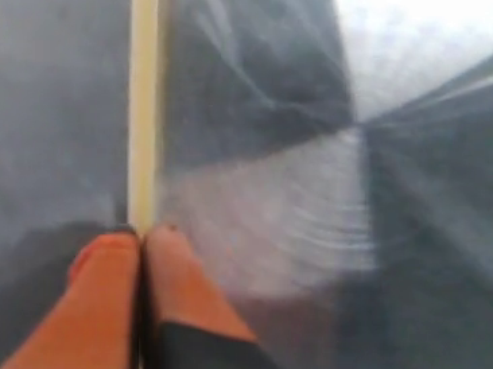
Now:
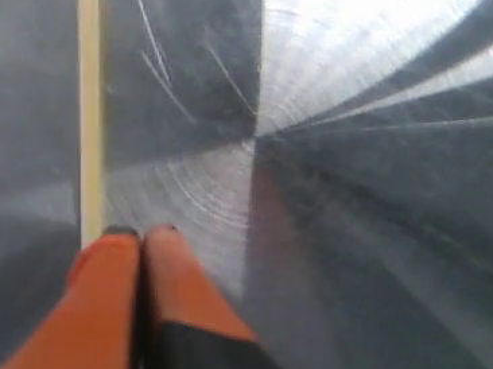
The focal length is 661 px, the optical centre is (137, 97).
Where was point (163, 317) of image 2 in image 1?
on the gripper
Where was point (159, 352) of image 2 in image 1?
on the gripper
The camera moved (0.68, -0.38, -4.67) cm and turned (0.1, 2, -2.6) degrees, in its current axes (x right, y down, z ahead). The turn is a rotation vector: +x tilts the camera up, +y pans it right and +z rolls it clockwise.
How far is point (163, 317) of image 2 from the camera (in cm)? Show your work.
Same point in image 1: it moves with the camera, so can't triangulate
Depth: about 8.6 cm
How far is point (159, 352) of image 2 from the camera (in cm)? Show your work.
Same point in image 1: it moves with the camera, so can't triangulate
Depth: about 8.5 cm
